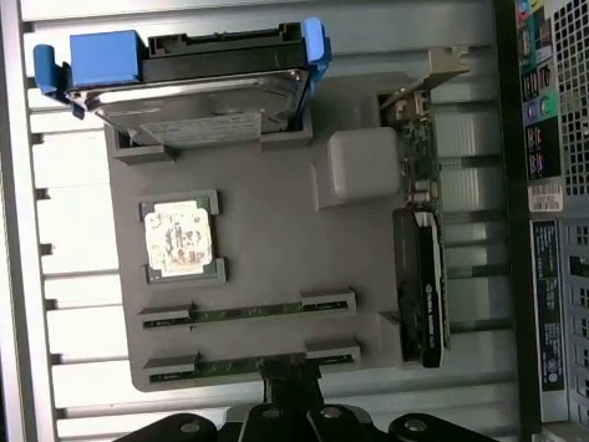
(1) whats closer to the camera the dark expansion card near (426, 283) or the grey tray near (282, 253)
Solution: the dark expansion card
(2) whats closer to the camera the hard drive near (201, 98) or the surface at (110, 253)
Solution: the hard drive near (201, 98)
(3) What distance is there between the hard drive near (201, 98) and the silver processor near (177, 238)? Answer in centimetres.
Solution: 14.0 cm
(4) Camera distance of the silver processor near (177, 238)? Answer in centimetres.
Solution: 32.4 cm
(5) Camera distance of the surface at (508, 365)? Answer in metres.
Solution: 0.359 m
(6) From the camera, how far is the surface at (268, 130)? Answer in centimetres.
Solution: 29.7 cm
